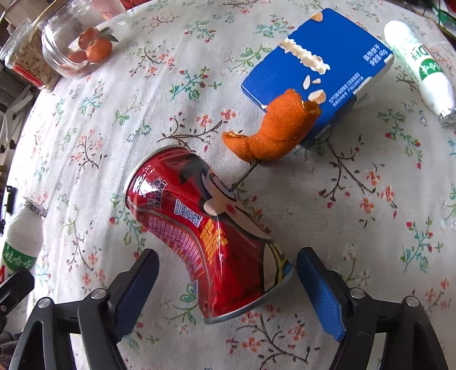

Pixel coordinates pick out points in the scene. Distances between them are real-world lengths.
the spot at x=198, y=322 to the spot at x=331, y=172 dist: 4 in
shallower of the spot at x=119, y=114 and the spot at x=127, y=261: the spot at x=127, y=261
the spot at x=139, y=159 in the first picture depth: 5 in
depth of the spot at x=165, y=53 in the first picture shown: 6 in
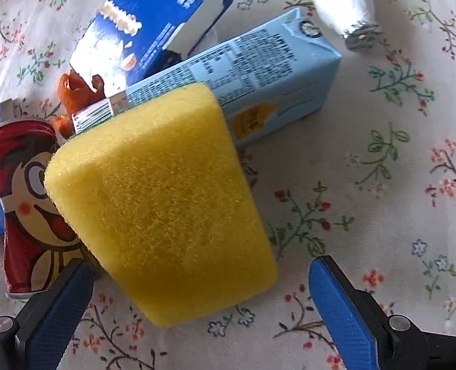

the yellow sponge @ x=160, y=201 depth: 3 in
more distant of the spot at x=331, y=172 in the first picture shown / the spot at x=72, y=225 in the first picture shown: the spot at x=72, y=225 in the first picture shown
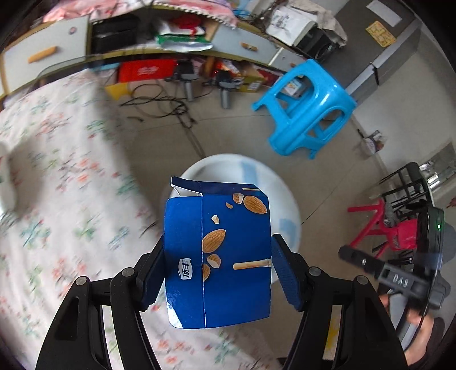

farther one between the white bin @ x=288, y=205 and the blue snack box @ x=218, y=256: the white bin
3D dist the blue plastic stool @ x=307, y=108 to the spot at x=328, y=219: 22 in
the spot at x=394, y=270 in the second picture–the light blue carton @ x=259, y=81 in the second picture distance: 4 in
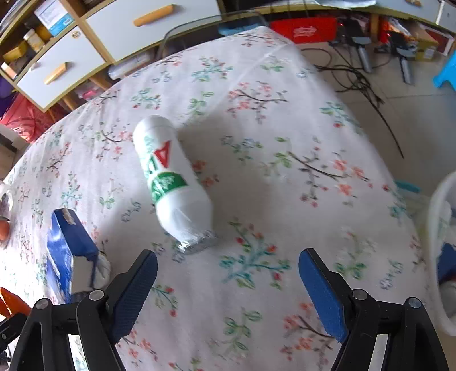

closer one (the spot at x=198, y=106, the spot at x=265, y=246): the spot at x=265, y=246
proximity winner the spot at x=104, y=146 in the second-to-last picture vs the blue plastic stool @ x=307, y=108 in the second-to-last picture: the spot at x=104, y=146 in the second-to-last picture
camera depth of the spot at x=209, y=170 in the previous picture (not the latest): 9 in
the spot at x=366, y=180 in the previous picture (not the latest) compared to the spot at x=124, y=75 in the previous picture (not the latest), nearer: the spot at x=124, y=75 in the previous picture (not the latest)
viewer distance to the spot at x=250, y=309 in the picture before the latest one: 3 in
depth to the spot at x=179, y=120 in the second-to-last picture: 25 in
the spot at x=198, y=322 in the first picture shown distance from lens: 3 in
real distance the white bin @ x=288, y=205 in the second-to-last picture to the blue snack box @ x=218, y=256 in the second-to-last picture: 8 in
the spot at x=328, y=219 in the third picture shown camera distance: 31 in
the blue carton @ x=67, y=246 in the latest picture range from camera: 4 in
